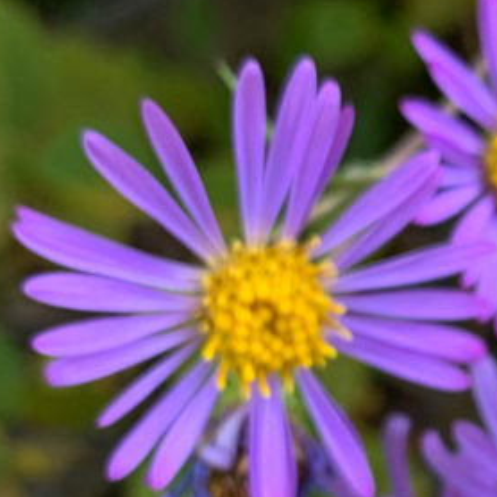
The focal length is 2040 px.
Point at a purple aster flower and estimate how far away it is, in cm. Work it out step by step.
Position in the image: (252, 294)
Endpoints: (36, 342), (476, 247)
Size in pixels = sqrt((476 - 36)^2 + (342 - 247)^2) = 450 px
Actual size ≈ 3.3 cm
Distance from the camera = focal length * actual size / size in pixels = 2040 * 3.3 / 450 = 15.0 cm
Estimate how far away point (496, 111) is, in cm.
15.8
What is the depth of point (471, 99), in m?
0.156
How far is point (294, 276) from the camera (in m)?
0.151
